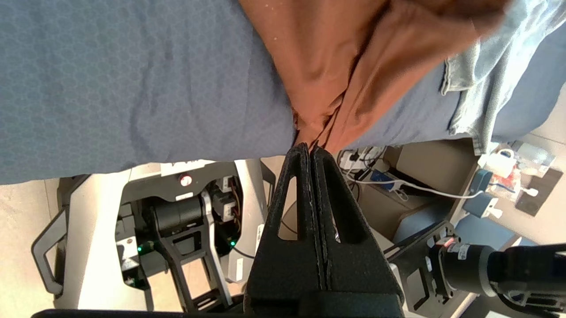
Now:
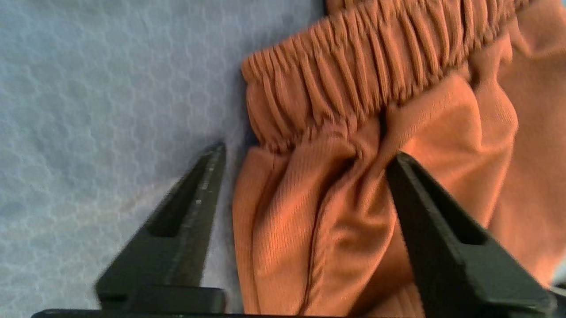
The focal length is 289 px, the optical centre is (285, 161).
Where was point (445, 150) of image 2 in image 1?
out of view
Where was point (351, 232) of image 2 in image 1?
out of view
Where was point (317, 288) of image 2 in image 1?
out of view
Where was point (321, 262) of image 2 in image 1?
out of view
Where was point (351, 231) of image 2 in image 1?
out of view
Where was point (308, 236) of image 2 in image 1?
out of view
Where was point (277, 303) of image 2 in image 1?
out of view
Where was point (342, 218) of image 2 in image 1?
out of view
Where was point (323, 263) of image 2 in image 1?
out of view
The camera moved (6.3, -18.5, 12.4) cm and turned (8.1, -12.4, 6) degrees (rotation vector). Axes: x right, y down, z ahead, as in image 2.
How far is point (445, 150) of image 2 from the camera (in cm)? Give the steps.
In image 1: out of view, so can't triangulate
Depth ≈ 13.8 cm
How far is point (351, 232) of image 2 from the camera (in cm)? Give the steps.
In image 1: out of view, so can't triangulate
Depth ≈ 12.9 cm
